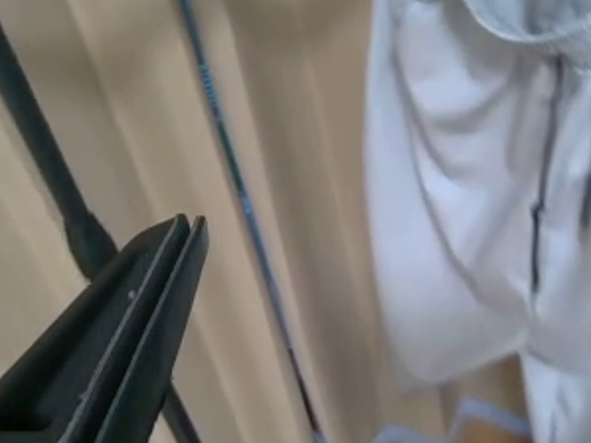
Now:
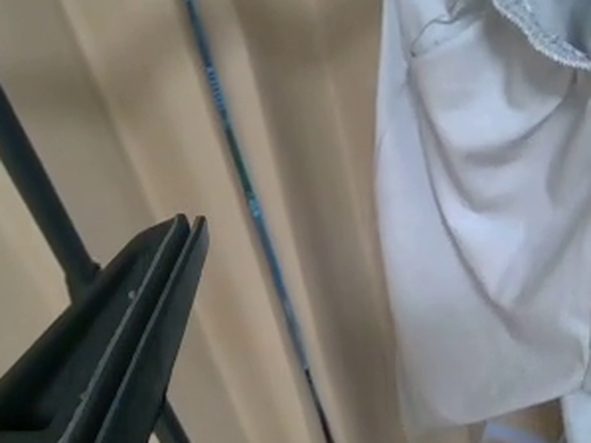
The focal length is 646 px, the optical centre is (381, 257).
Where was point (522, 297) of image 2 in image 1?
[480, 257]
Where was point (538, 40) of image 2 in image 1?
[482, 16]
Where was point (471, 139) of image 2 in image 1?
[440, 108]
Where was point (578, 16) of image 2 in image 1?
[532, 0]
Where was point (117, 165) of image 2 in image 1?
[110, 139]
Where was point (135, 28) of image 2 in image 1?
[128, 8]
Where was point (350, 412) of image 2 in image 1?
[331, 383]
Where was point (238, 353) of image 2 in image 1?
[223, 323]
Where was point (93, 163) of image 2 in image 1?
[88, 136]
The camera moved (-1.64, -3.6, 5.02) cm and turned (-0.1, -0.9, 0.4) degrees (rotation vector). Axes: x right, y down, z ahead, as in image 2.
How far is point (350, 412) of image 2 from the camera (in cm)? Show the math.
Same point in image 1: (331, 383)
Lens distortion: small
Corrected for the turn = (331, 383) rotated by (0.1, 0.9, -0.4) degrees = (342, 382)
Shift in y = 382 − 412 = -30 px
Pixels from centre = 382 − 257 = 125 px
Depth = (focal length × move down − pixels from centre × move ahead) / shift = (646 × (-3.6) − 125 × 5.02) / (-30) = (-2325.6 − 627.5) / (-30) = -2953.1 / (-30) = 98.4 cm
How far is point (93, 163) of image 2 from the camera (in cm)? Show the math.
Same point in image 1: (88, 136)
Lens distortion: small
Corrected for the turn = (88, 136) rotated by (0.1, 0.9, -0.4) degrees = (99, 138)
Shift in y = 138 − 163 = -25 px
Pixels from centre = 138 − 257 = -119 px
Depth = (focal length × move down − pixels from centre × move ahead) / shift = (646 × (-3.6) − (-119) × 5.02) / (-25) = (-2325.6 − (-597.38)) / (-25) = -1728.22 / (-25) = 69.1 cm
